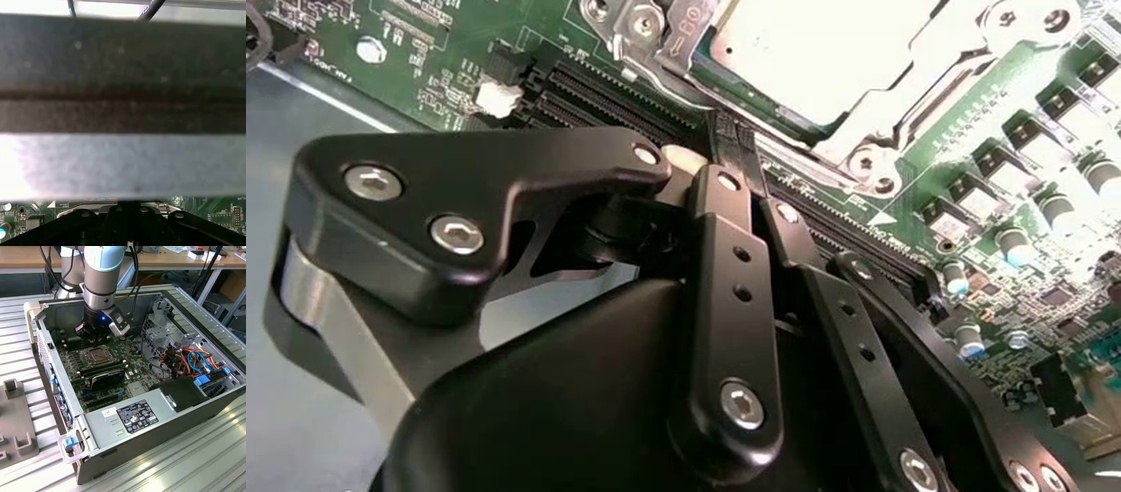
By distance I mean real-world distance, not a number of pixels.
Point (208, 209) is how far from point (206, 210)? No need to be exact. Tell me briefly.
About 3 mm apart.

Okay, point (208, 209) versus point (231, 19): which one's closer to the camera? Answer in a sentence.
Point (208, 209) is in front.

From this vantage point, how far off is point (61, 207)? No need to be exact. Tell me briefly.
About 162 mm from the camera.

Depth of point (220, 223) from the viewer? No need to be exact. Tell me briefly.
Approximately 177 mm.

